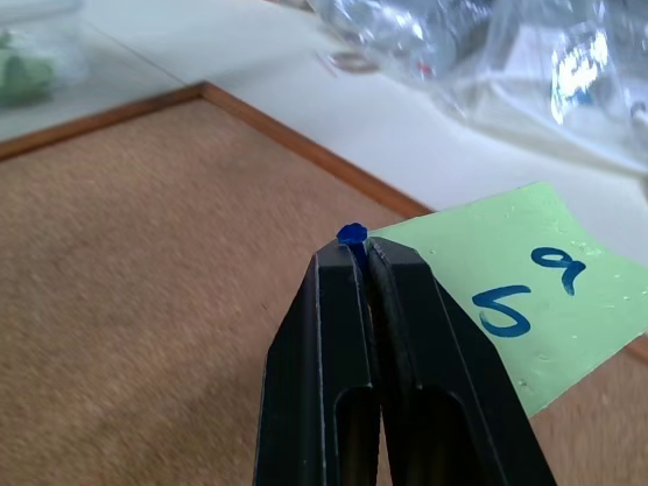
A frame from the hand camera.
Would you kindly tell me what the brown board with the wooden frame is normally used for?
Pinning up notes
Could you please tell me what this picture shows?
A dark gripper holds a small blue object above a brown, wood-framed board with a light green piece of paper on it.
Depth difference? the spot at pixel (227, 294) vs. the blue pushpin at pixel (350, 234).
11.6cm
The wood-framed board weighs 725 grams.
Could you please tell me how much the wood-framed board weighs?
725 grams
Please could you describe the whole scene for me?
A black two-fingered gripper is in the foreground with a small blue item between its tips, over a brown cork-like board with a wooden frame. A light green paper with dark blue handwriting lies at the right, across the edge of the board. Behind it is a white surface with clear plastic bags and, at the upper left, a clear container with something green inside.
